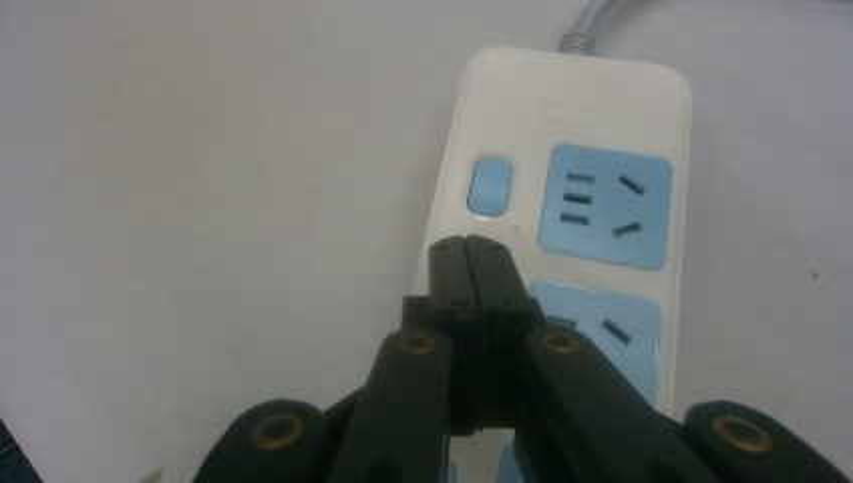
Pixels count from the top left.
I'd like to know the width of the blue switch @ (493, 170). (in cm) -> 1.1 centimetres
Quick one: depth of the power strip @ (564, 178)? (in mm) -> 127 millimetres
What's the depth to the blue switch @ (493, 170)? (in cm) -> 13.0 centimetres
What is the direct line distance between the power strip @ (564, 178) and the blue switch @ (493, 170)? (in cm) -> 2.0 centimetres
